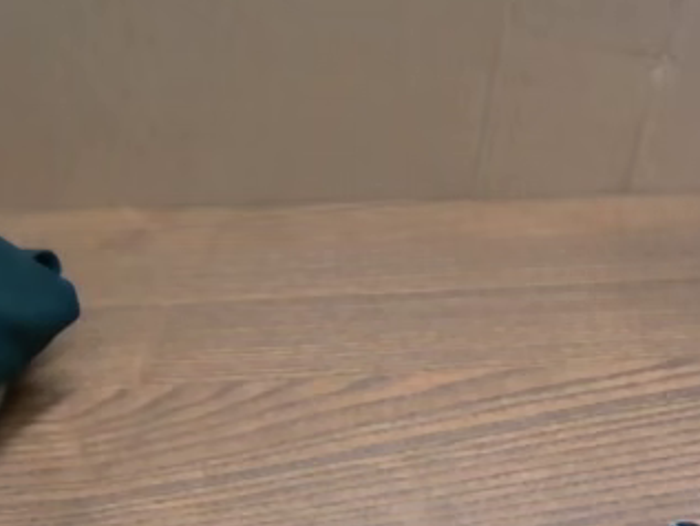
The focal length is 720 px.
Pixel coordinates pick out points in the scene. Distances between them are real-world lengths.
Straight-line distance, pixel 372,359 to pixel 500,43?
Answer:
29.9 centimetres
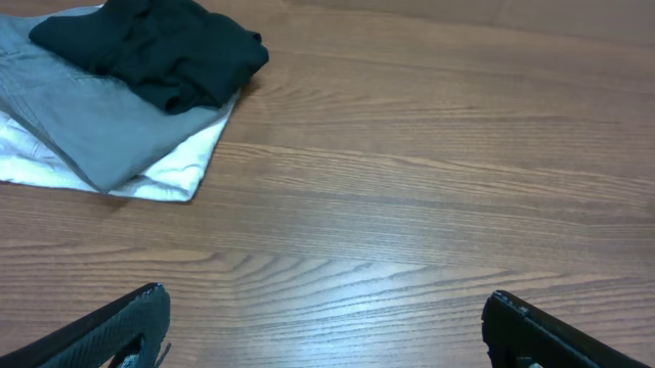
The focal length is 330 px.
Straight-line distance, pixel 270,50 to pixel 449,306?
Answer:
48.2 centimetres
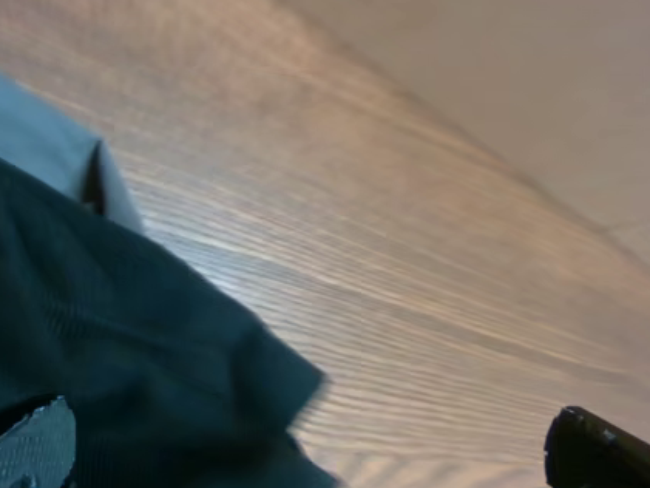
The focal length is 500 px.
Straight-line distance, pixel 164,144 to pixel 426,153?
Answer:
20.7 centimetres
